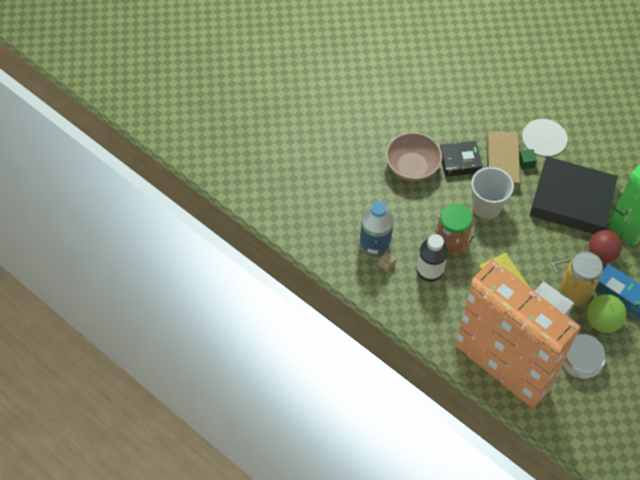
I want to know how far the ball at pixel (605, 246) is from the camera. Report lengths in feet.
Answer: Around 7.6 ft.
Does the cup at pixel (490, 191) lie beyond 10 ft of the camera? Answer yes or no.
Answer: no
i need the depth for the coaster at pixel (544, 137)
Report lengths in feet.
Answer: Looks like 8.3 ft.
